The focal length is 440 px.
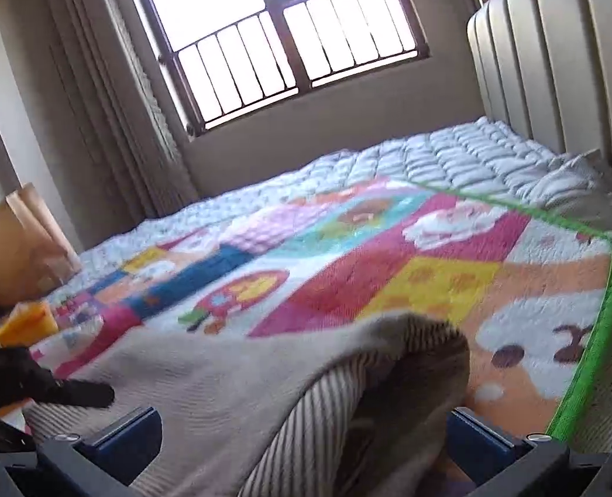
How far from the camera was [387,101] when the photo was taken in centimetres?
214.2

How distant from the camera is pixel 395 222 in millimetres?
555

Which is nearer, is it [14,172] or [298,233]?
[298,233]

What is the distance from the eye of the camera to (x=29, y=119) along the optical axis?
2.021 meters

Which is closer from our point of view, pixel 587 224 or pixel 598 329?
pixel 598 329

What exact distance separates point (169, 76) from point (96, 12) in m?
0.660

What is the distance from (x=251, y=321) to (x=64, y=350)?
290 millimetres

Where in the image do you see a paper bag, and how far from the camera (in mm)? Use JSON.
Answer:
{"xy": [10, 250], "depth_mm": 1137}

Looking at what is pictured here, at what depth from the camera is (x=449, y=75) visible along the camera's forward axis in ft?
6.575

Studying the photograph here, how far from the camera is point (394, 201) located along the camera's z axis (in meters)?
0.641

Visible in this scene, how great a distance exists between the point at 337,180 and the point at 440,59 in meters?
1.400

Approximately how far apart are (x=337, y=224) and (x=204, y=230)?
1.446ft

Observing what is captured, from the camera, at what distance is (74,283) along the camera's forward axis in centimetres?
115.2

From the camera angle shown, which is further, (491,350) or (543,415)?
(491,350)

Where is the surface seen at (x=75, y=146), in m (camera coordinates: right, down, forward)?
(-1.400, -0.665, 2.367)

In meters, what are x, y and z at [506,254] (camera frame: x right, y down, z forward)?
(0.171, 0.002, 0.346)

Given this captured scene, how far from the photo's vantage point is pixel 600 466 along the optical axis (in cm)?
6.6

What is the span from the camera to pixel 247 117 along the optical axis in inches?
91.77
